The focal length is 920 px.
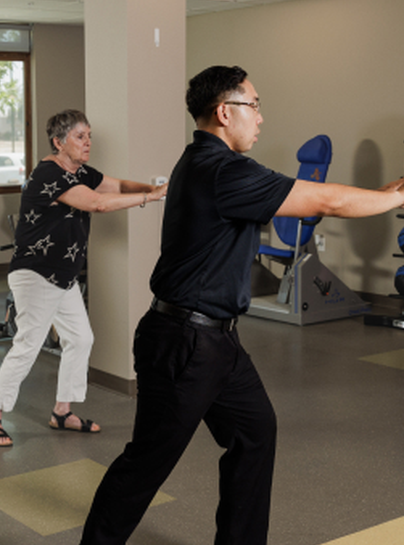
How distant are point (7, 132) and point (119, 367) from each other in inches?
214

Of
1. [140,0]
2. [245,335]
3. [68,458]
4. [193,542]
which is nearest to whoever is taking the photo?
[193,542]

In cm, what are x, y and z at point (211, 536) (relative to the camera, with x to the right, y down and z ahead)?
(3, 97, 338)

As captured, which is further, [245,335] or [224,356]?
[245,335]

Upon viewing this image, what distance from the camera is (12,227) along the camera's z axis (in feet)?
30.7

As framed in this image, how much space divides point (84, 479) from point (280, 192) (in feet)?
6.31

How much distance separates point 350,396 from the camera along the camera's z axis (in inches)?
207

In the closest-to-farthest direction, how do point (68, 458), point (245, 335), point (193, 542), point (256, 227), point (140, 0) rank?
point (256, 227), point (193, 542), point (68, 458), point (140, 0), point (245, 335)

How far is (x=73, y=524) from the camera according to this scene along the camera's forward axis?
3.45 m

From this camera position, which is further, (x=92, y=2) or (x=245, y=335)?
(x=245, y=335)

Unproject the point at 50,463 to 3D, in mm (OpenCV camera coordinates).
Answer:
(-680, 861, 4092)

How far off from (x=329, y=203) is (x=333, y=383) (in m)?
3.18

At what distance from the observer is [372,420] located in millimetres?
4801

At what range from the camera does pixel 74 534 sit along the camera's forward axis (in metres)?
3.36

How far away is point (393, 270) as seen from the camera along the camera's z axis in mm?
8080

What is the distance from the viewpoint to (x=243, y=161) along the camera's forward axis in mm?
2546

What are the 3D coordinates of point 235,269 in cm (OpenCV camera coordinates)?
(10, -1, 268)

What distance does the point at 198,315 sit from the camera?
268cm

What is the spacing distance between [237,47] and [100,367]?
469cm

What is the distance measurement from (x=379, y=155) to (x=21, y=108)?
4186mm

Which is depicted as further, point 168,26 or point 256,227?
point 168,26

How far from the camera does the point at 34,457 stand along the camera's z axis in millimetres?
4164

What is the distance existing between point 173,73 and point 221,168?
109 inches
